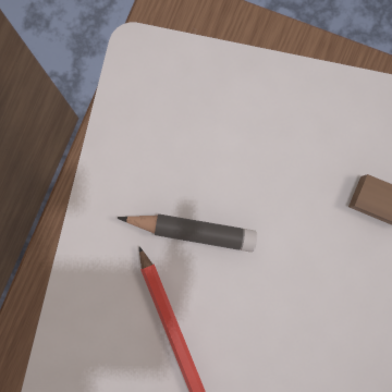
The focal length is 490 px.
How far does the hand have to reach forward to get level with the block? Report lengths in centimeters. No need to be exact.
19 cm
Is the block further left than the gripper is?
nope
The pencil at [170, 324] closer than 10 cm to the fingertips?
nope
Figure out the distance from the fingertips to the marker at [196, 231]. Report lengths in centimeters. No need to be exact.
22 cm
